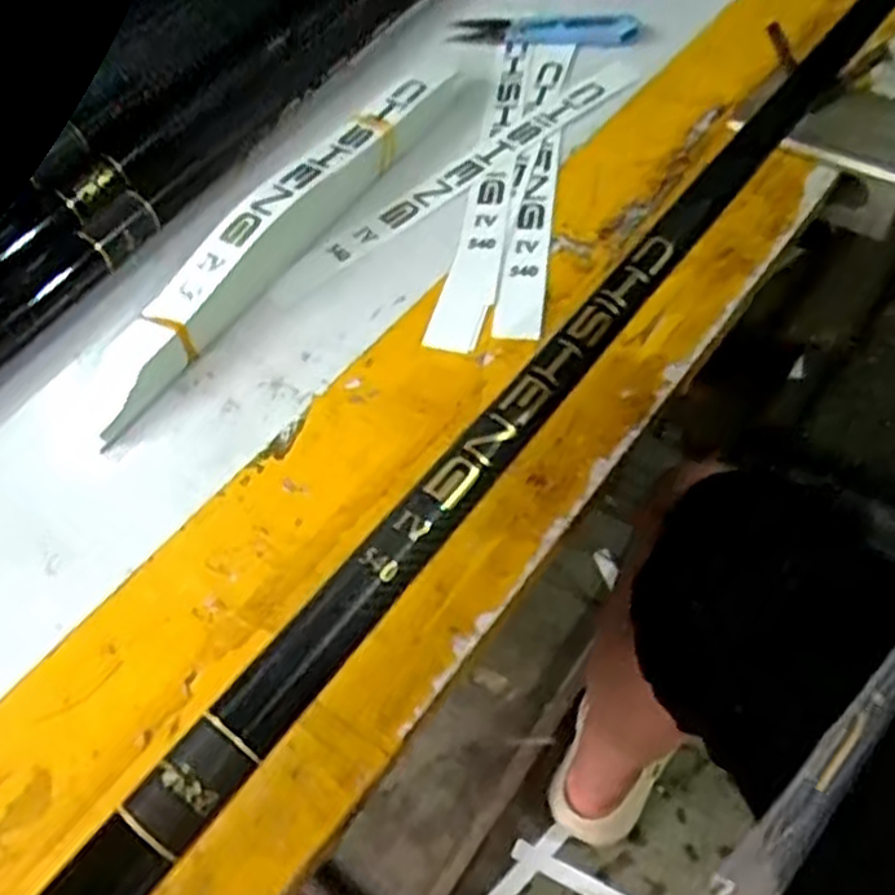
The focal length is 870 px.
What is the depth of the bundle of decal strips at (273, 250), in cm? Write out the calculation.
Opposite edges: (91, 418), (446, 64)
Real size ≈ 22.2 cm
Size in the image = √((446 - 91)² + (418 - 64)²) = 501 px
Distance from the camera = focal length · real size / size in the image = 870 · 22.2 / 501 = 38.6 cm
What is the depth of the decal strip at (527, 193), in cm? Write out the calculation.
Opposite edges: (552, 45), (514, 340)
Real size ≈ 13.9 cm
Size in the image = √((552 - 514)² + (340 - 45)²) = 297 px
Distance from the camera = focal length · real size / size in the image = 870 · 13.9 / 297 = 40.7 cm
